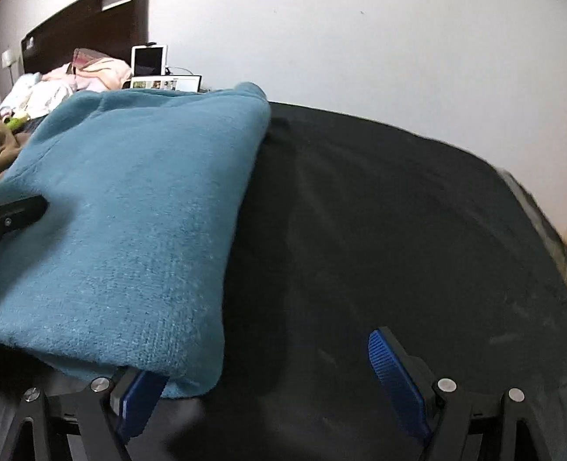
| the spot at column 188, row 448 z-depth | 0.09m |
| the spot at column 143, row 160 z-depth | 0.14m |
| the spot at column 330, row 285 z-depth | 0.17m |
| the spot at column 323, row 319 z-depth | 0.15m |
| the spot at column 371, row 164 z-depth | 0.29m |
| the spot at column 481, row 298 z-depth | 0.18m |
